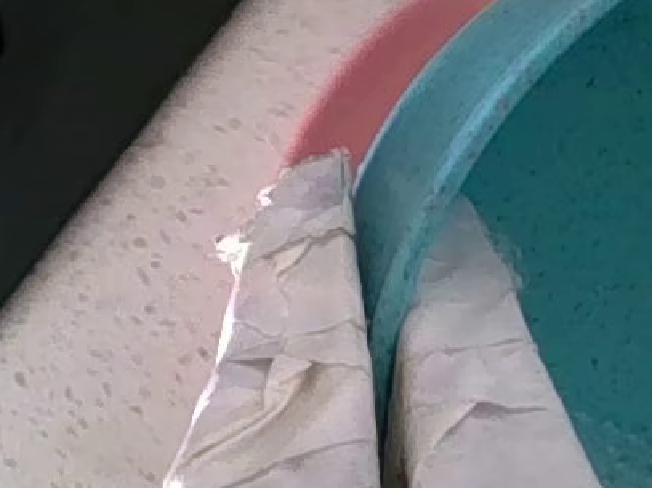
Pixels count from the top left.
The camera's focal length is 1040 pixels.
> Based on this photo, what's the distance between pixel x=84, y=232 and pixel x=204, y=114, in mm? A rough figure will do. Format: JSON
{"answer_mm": 52}
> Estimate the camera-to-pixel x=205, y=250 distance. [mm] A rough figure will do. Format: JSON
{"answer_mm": 306}
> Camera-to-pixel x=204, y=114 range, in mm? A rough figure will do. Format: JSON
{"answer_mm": 303}
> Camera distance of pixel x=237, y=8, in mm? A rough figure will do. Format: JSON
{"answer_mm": 298}
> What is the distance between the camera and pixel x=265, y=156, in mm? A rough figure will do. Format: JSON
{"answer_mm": 301}
